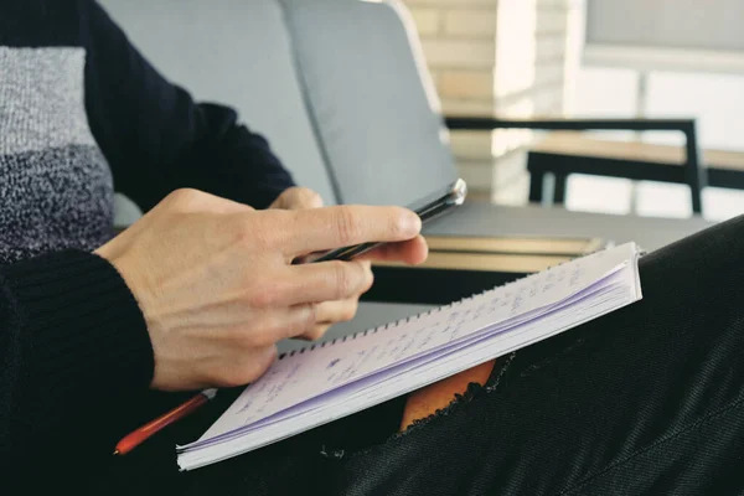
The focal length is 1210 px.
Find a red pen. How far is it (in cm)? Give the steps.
Location: (163, 422)
Edges: (114, 451), (216, 389)
Size in the image = sqrt((216 - 114)^2 + (451 - 389)^2) = 119 px
Physical size ≈ 7.2 cm
Distance = focal length * physical size / size in the image = 1210 * 7.2 / 119 = 73.2 cm
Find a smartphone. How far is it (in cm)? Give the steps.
Location: (419, 208)
Edges: (309, 262), (466, 187)
Size in the image = sqrt((466 - 309)^2 + (262 - 187)^2) = 174 px
Physical size ≈ 11.5 cm
Distance = focal length * physical size / size in the image = 1210 * 11.5 / 174 = 80.0 cm
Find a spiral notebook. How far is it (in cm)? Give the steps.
Location: (414, 351)
Edges: (176, 448), (637, 258)
Size in the image = sqrt((637 - 176)^2 + (448 - 258)^2) = 499 px
Physical size ≈ 27.7 cm
Distance = focal length * physical size / size in the image = 1210 * 27.7 / 499 = 67.2 cm
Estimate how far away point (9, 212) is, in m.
0.919
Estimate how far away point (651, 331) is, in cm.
66.2
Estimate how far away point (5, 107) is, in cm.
95.2
